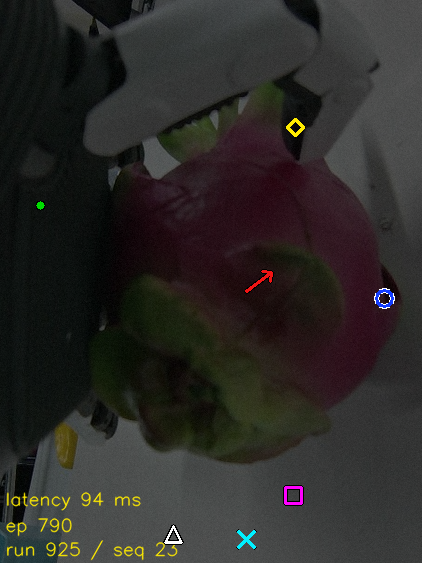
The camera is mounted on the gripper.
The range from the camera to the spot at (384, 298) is 144 millimetres.
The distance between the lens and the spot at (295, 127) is 114 millimetres.
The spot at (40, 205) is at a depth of 80 millimetres.
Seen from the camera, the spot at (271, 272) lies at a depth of 109 millimetres.
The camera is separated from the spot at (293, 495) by 189 millimetres.
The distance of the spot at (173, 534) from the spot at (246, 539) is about 78 millimetres.
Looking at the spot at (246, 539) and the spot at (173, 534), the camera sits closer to the spot at (246, 539).
